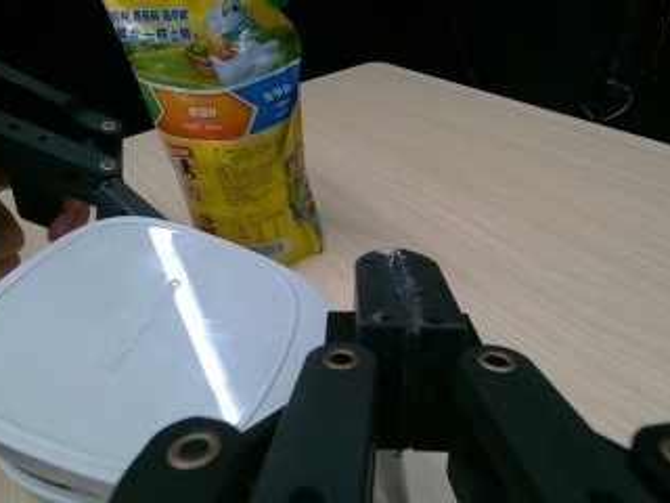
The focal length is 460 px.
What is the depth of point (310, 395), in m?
0.062
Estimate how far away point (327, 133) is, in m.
0.504
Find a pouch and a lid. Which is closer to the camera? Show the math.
Pouch: pixel (227, 116), depth ≈ 26.1 cm
Lid: pixel (124, 336), depth ≈ 11.3 cm
Compare the depths: 11.3 < 26.1
Answer: lid
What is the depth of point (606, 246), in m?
0.322
